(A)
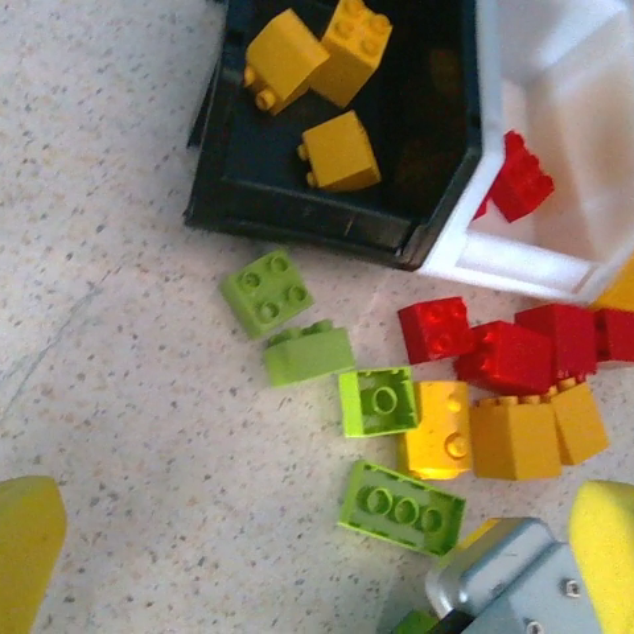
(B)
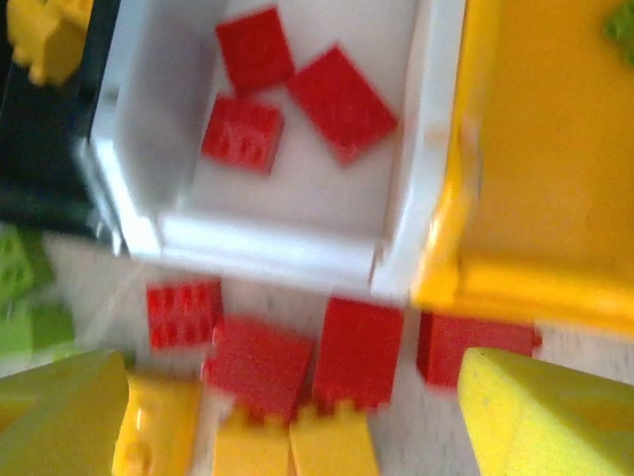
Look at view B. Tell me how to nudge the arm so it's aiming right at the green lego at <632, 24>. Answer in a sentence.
Centering the claw on the green lego at <632, 24> means moving it 14.8 centimeters right and 5.8 centimeters up.

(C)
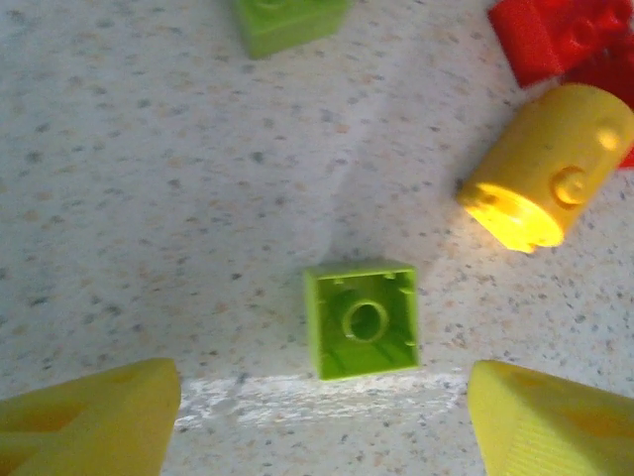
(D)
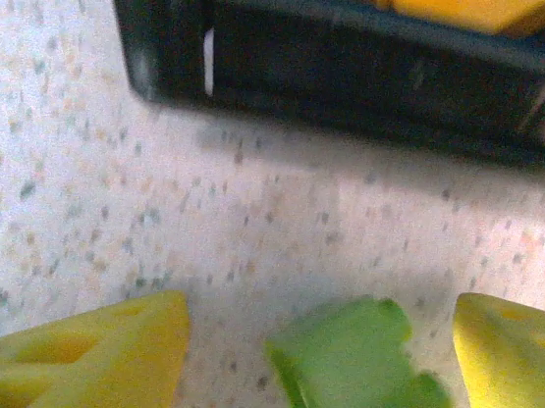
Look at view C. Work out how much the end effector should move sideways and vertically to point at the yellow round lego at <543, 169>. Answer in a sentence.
Before approaching the yellow round lego at <543, 169>, the arm must first move 6.7 centimeters right and 3.8 centimeters up.

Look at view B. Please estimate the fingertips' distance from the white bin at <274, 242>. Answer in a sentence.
The distance from the fingertips to the white bin at <274, 242> is 8.9 centimeters.

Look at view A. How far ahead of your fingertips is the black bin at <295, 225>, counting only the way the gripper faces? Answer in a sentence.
Along the gripper's pointing direction, the black bin at <295, 225> lies ahead of the fingertips by 16.1 centimeters.

